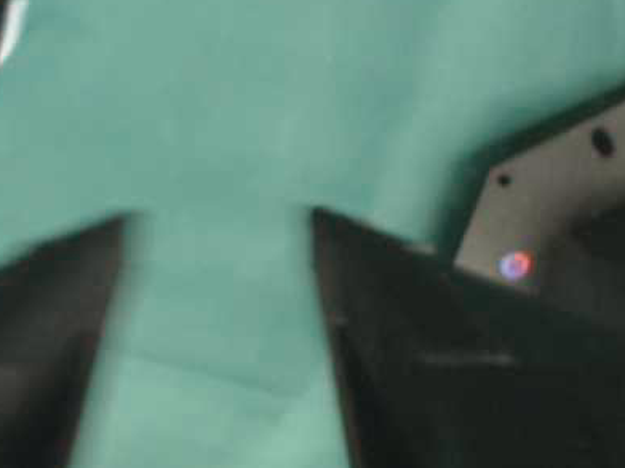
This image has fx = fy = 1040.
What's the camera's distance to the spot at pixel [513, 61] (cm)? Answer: 41.7 cm
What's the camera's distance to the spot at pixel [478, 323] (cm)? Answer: 10.2 cm
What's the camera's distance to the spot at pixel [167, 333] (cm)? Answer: 45.8 cm
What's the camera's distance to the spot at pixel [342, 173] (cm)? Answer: 43.3 cm
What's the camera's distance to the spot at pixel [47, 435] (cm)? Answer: 12.2 cm
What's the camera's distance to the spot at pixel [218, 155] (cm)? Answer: 42.8 cm
